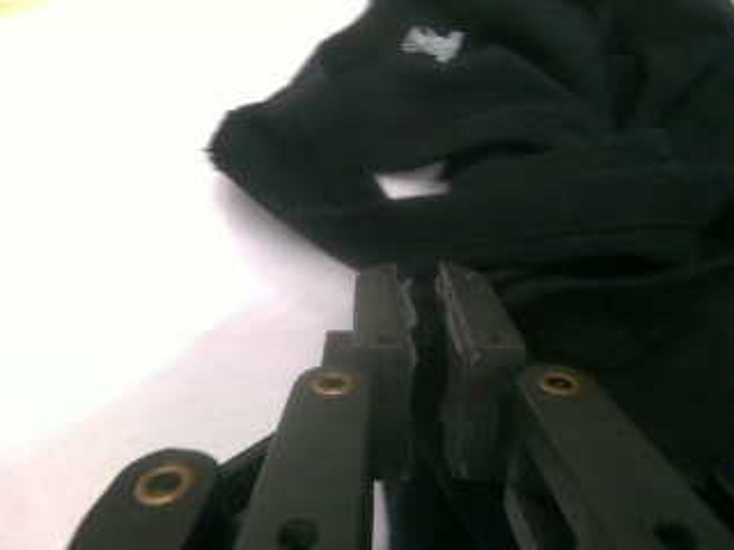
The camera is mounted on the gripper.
**Distance of the black fabric at x=597, y=207 from the lens? In cm, please.**
14.5

**Which one's further back, the point at x=652, y=111 or the point at x=576, y=193?**
point at x=652, y=111

**Can you tell how far the point at x=239, y=308 is from the camera? In cm, please.**
15.4

**the depth at the point at x=292, y=317? In cm, please.**
15.3

**Which of the point at x=703, y=289 and the point at x=14, y=459 is at the front, depth-wise?**
point at x=14, y=459

**What distance is there between the point at x=703, y=289 and the black fabric at x=597, y=207? In cm, please.**
4.8

